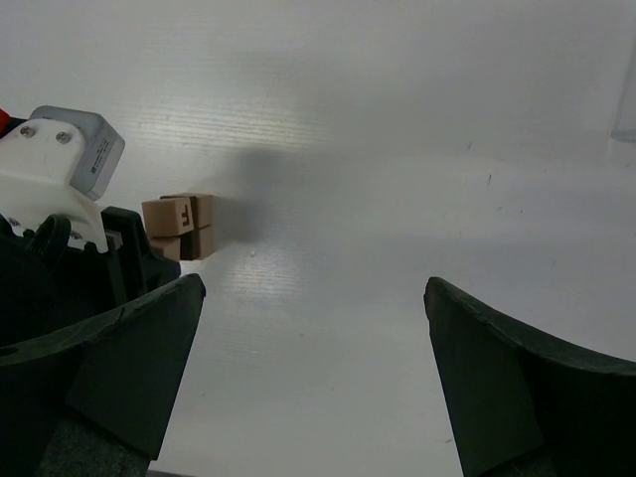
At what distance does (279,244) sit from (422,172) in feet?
0.515

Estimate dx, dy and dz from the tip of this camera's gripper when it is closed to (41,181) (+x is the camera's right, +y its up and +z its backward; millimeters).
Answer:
(-131, 45, -35)

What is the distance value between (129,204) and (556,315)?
0.446 meters

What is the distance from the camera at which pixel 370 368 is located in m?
0.410

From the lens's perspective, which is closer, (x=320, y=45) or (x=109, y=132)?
(x=109, y=132)

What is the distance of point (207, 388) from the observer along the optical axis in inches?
17.08

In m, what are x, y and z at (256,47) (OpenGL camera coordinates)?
(-0.065, 0.177, -0.363)

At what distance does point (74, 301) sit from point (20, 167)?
0.077 m

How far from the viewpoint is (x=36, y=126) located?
19.1 cm

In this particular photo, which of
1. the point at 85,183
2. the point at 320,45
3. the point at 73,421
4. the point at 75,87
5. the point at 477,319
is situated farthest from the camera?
the point at 75,87

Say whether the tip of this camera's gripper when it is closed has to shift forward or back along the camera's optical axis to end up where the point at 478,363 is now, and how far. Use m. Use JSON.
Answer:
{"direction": "back", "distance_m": 0.052}

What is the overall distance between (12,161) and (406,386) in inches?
14.88

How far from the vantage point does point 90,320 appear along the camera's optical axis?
98mm

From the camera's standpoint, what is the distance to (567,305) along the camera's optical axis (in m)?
0.375

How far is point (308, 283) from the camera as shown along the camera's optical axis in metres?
0.400

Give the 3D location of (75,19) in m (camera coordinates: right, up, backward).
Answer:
(-0.245, 0.212, -0.376)

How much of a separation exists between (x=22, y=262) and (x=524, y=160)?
0.373 meters

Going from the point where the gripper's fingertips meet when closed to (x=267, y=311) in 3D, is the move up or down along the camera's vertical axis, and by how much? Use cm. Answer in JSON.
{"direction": "down", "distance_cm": 6.0}

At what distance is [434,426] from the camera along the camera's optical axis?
41.3 centimetres

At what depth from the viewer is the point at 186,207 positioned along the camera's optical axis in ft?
1.117

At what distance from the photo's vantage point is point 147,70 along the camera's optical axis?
378 millimetres

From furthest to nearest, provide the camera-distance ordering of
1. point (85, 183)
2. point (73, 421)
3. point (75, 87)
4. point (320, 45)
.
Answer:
point (75, 87) > point (320, 45) > point (85, 183) > point (73, 421)

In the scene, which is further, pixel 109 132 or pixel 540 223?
pixel 540 223

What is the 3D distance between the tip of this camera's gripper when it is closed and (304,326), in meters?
0.271

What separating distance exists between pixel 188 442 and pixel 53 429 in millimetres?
444

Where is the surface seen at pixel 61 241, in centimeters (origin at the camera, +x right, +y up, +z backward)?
(-13.4, -0.3, -19.6)

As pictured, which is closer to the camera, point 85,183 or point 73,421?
point 73,421
